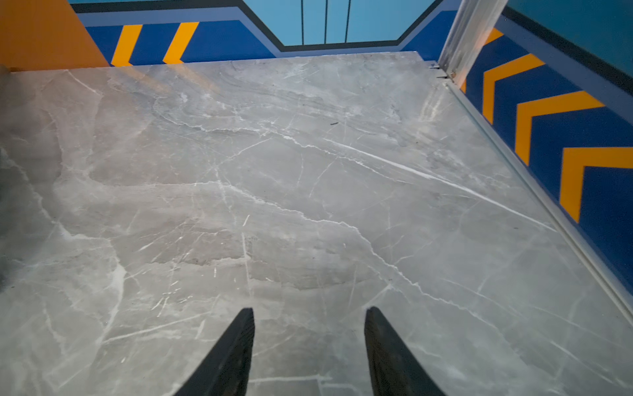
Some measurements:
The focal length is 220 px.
Input: Give me the range from the camera to the spot at pixel (197, 216).
Output: Approximately 20.7 centimetres.
Input: Does the spot at pixel (237, 278) or the spot at pixel (526, 149) sit farther from the camera?
Output: It would be the spot at pixel (526, 149).
Input: At what distance from the camera does the spot at pixel (226, 94) appear?
Output: 31.8 centimetres from the camera.
Input: I want to know how far the spot at pixel (464, 290) is from the camera.
Output: It's roughly 17.0 centimetres from the lens.
Input: Estimate the true distance between the spot at pixel (237, 278) and the spot at pixel (91, 194).
Output: ~17.9 centimetres
